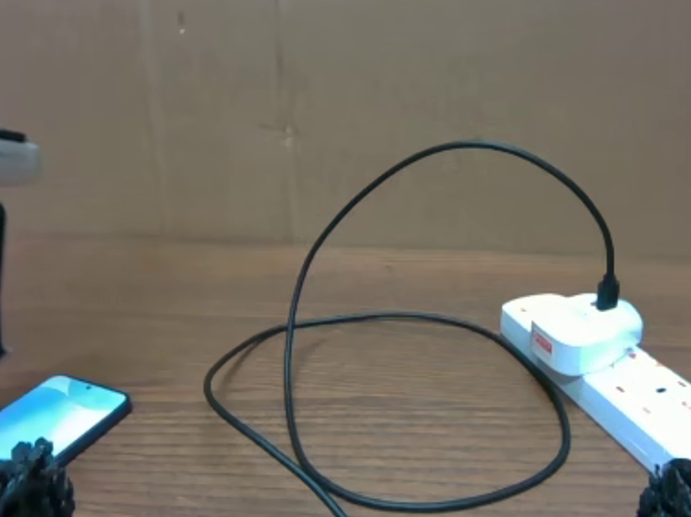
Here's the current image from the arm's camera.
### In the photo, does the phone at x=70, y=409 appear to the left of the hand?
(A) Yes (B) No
A

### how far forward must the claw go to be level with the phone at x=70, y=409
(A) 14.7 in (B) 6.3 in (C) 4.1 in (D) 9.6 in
D

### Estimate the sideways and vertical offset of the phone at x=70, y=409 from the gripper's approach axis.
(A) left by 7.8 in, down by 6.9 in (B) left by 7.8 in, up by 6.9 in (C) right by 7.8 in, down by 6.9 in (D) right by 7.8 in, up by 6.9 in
A

